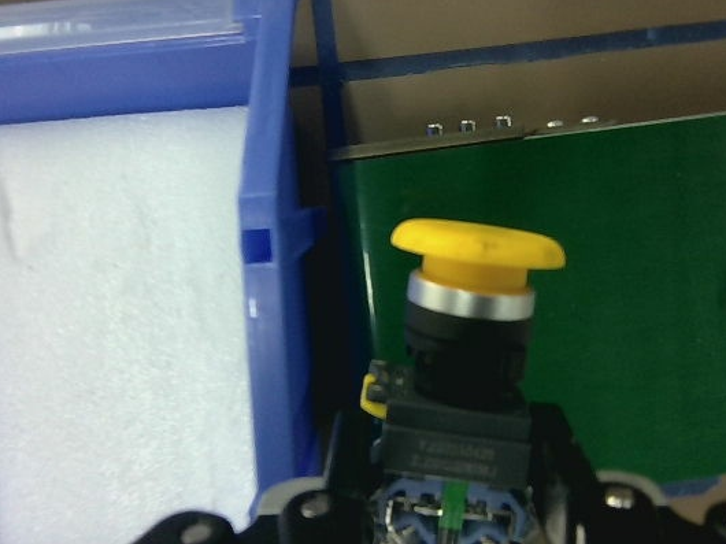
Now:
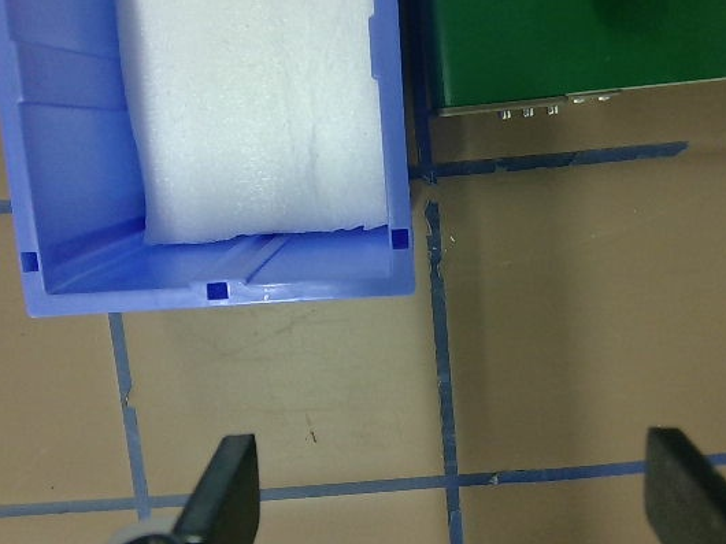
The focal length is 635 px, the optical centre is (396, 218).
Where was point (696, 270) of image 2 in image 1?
out of view
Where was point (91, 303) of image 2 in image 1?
out of view
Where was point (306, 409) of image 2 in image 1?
out of view
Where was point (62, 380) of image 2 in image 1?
out of view
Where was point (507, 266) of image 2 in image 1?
out of view
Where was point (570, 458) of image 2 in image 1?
out of view
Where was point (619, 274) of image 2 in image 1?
out of view
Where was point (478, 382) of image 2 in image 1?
out of view
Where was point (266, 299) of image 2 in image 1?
out of view
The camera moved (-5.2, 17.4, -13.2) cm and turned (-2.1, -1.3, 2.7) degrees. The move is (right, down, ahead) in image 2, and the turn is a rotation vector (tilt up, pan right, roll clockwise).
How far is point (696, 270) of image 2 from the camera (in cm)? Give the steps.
In image 1: out of view, so can't triangulate
Estimated depth ≈ 46.4 cm
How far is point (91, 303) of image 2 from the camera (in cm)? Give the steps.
In image 1: out of view, so can't triangulate
Estimated depth ≈ 32.8 cm
